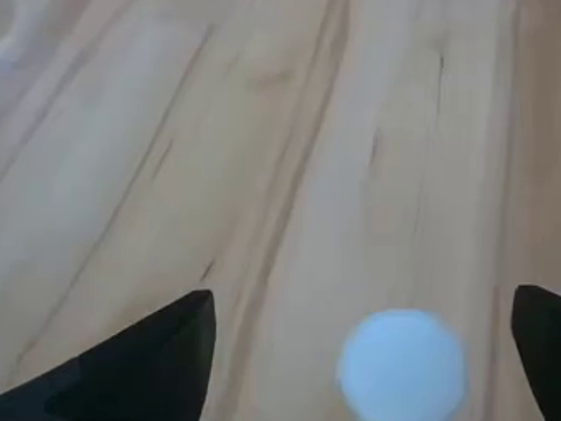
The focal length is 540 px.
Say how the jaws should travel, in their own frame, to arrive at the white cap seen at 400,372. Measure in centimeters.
right by 0.8, down by 1.1 and back by 0.5
